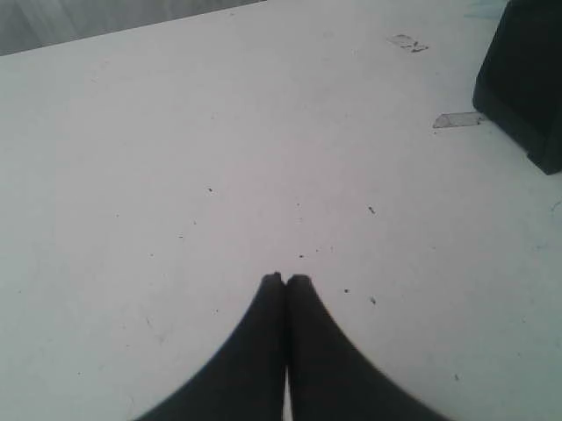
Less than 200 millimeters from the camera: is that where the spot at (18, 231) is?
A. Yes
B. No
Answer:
B. No
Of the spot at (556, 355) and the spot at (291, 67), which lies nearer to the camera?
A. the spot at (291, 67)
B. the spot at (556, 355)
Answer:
B. the spot at (556, 355)
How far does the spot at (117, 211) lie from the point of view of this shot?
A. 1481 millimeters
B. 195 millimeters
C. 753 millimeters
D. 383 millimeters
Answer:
D. 383 millimeters
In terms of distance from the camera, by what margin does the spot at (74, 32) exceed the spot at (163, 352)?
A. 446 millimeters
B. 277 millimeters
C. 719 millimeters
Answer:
A. 446 millimeters
